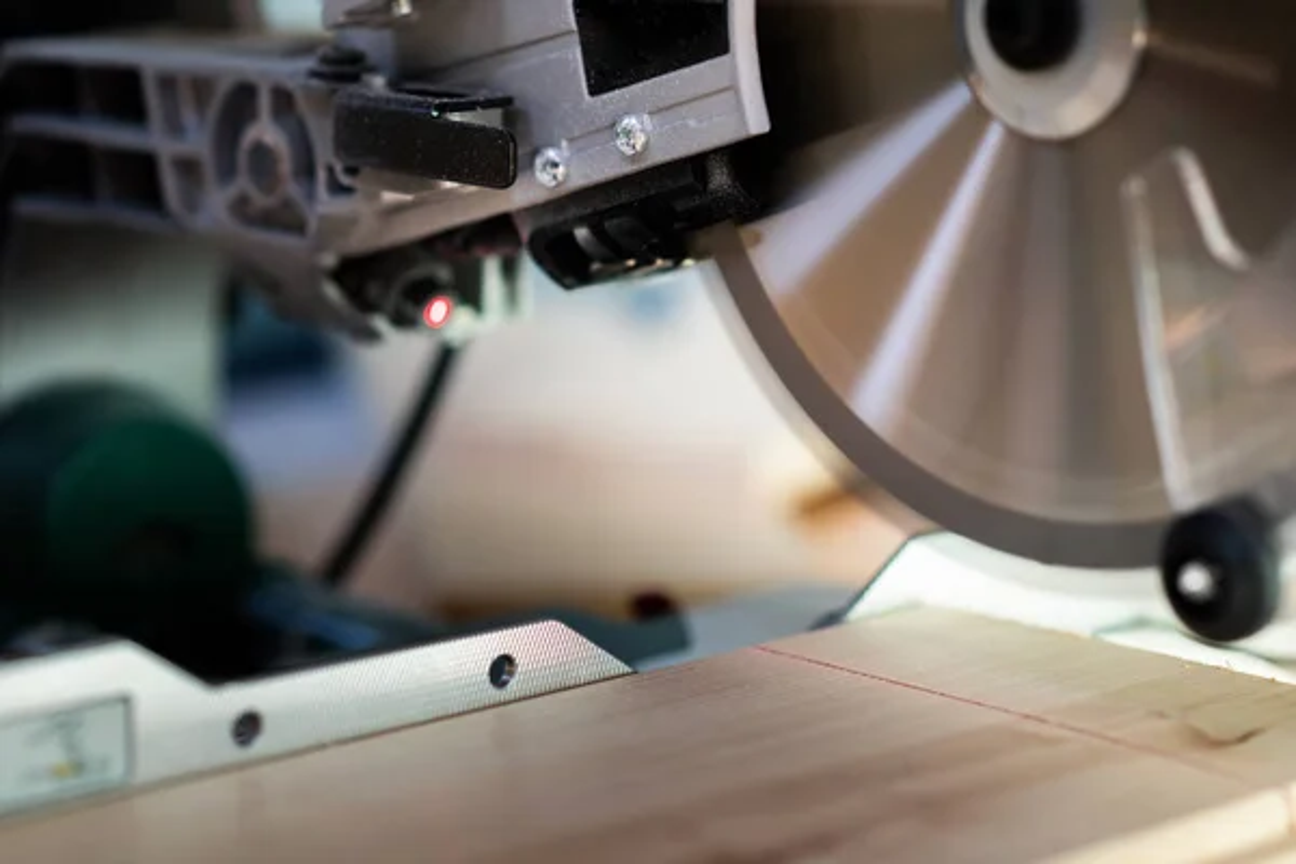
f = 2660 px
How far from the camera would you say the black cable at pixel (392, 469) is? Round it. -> Around 43 inches
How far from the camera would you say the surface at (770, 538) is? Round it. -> Around 45 inches
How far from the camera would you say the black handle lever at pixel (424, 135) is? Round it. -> Around 27 inches
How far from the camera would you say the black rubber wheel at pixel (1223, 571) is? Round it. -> Around 25 inches
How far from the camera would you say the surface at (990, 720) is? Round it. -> Around 25 inches
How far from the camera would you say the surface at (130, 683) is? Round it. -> Around 24 inches
